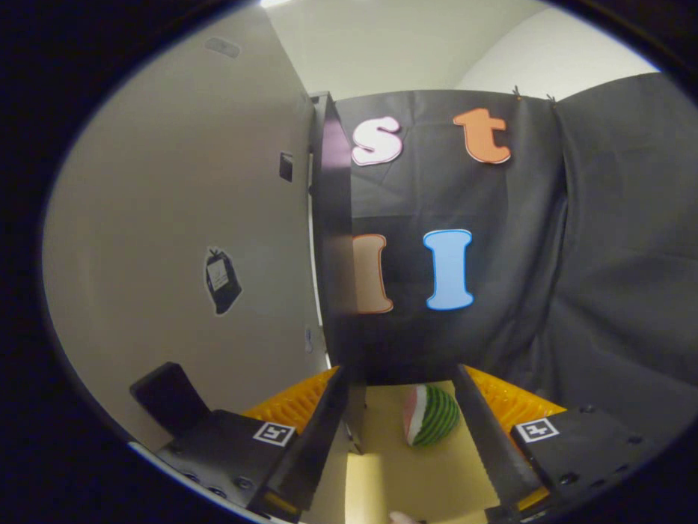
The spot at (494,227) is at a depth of 26.0 in.
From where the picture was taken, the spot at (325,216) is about 14.9 in away.
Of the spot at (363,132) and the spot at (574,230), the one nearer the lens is the spot at (574,230).
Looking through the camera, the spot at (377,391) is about 30.1 in away.
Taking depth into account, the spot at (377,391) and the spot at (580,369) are 28.5 in apart.
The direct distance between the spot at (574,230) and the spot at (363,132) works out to 31.5 in.
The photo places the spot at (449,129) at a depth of 25.6 in.
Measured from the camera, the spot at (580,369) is 17.4 in away.
